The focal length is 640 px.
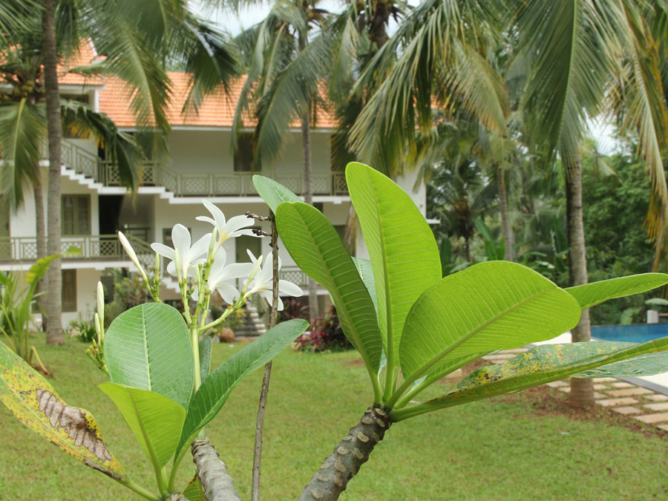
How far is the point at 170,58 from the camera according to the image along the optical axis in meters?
10.6

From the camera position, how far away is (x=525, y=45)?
17.4 ft

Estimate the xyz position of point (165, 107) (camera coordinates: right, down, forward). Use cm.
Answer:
(-277, -237, 1073)

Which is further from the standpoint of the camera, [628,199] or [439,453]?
[628,199]

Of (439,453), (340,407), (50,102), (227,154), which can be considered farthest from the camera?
(227,154)

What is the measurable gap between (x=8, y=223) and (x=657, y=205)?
53.2 ft

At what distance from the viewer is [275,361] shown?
37.5 feet

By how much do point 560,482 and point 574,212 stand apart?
295 cm

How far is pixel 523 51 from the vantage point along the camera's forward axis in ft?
20.2

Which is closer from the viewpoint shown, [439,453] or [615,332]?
[439,453]

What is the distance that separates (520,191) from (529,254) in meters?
7.02

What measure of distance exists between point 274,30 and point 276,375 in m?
8.55

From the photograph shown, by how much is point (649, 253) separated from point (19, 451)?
19.0m

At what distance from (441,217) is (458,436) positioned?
2124 cm

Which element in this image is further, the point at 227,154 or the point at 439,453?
the point at 227,154

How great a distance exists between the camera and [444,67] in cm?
708

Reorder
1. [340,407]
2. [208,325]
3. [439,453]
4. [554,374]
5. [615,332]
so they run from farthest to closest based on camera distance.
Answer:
[615,332] > [340,407] > [439,453] > [208,325] > [554,374]

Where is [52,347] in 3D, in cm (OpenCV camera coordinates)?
(-457, 158, 1065)

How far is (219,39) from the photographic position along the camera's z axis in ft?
36.7

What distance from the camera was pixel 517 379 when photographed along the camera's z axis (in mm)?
727

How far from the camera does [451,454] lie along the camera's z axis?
5.64 meters

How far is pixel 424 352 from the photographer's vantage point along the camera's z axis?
74cm

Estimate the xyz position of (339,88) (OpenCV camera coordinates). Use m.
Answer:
(0.11, -2.97, 11.80)
